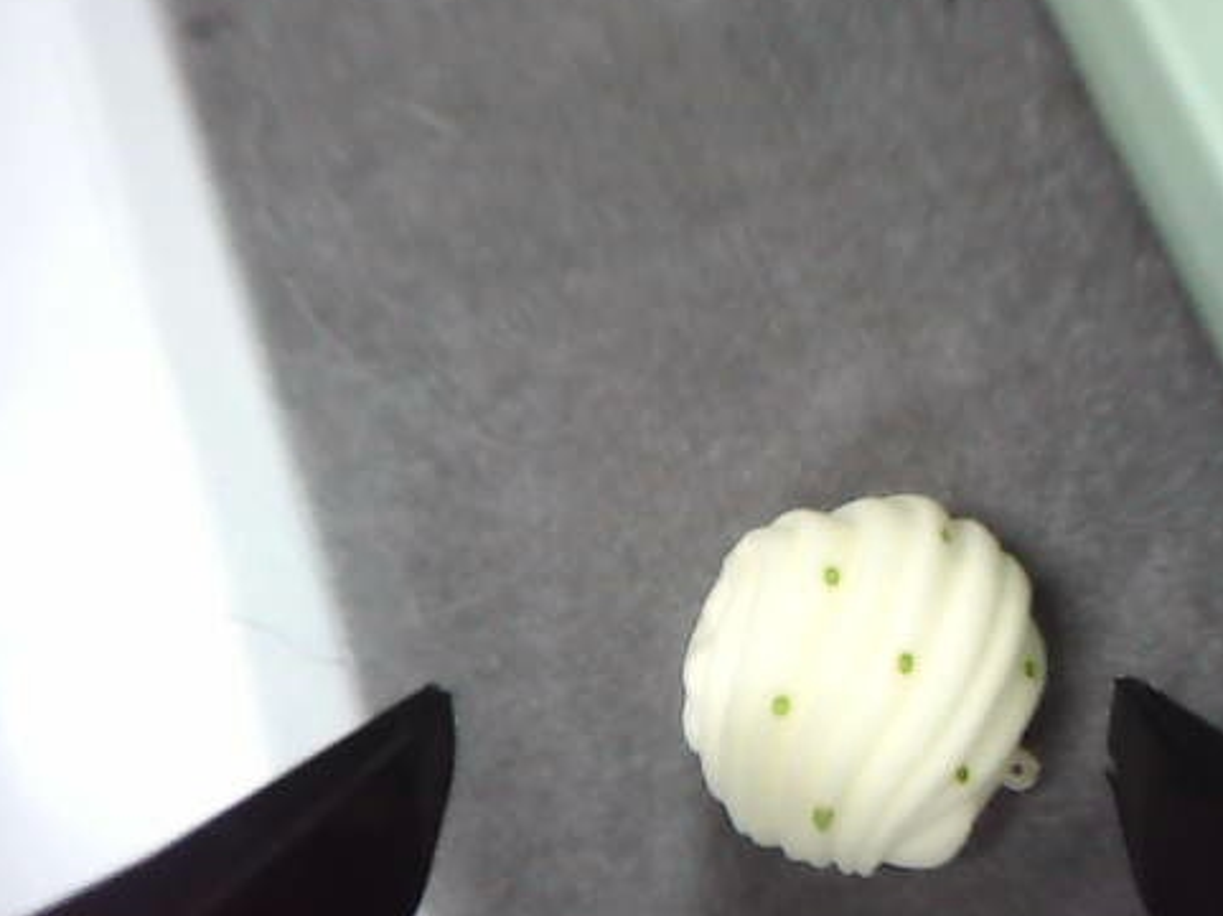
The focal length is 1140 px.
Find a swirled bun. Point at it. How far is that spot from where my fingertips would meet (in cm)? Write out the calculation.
Where the fingertips would meet: at (789, 721), depth ≈ 12.3 cm
Swirled bun: at (868, 683), depth ≈ 15.9 cm
Ahead = object depth - fingertip depth = 15.9 - 12.3 = 3.6 cm
Right of the fingertips ≈ 1.1 cm
Down from the fingertips ≈ 0.3 cm
Total distance = √(ahead² + right² + down²) = √(3.6² + 1.1² + 0.3²) = 3.8 cm
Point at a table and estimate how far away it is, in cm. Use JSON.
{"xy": [611, 222], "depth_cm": 21.0}
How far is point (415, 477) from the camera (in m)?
0.201
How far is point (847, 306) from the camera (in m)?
0.205
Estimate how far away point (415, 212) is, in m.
0.211
